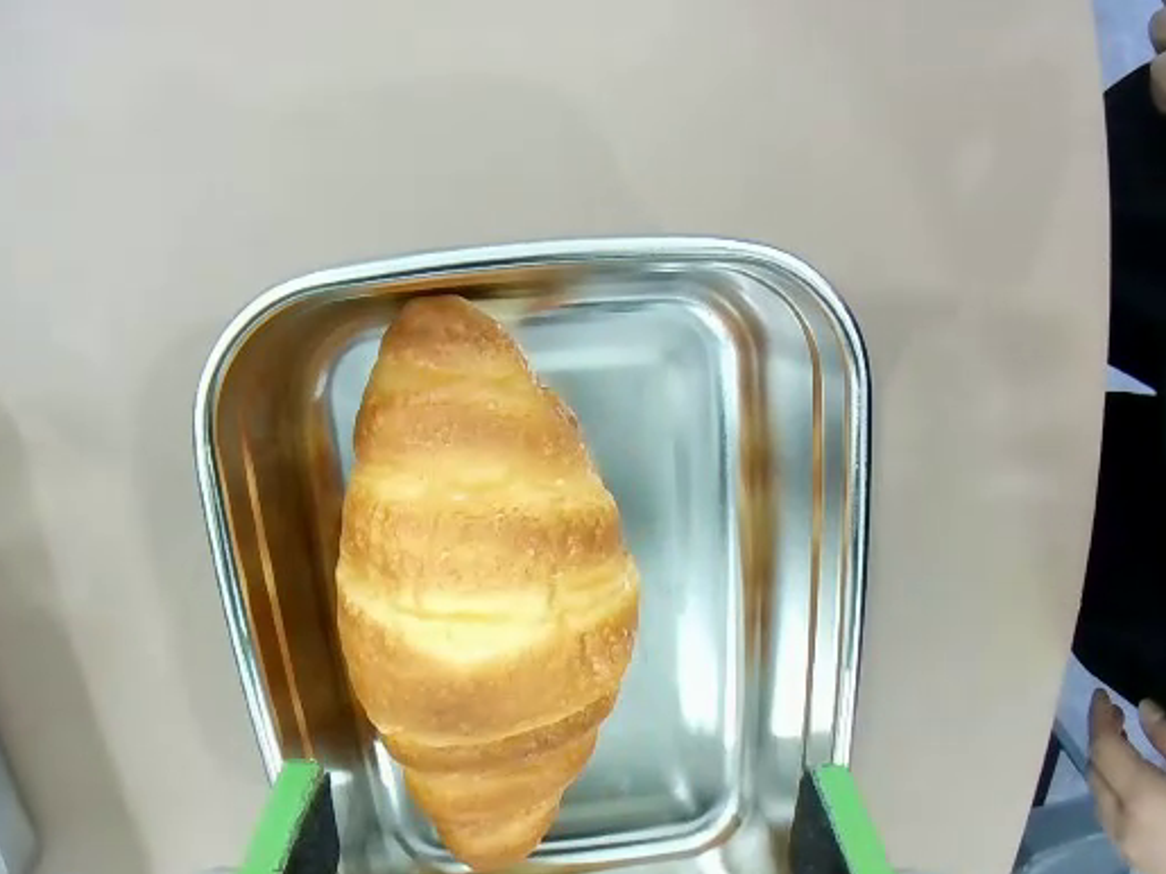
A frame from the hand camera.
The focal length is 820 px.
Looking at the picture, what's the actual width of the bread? about 0.065 m
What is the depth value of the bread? about 0.160 m
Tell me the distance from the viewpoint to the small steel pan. about 0.155 m
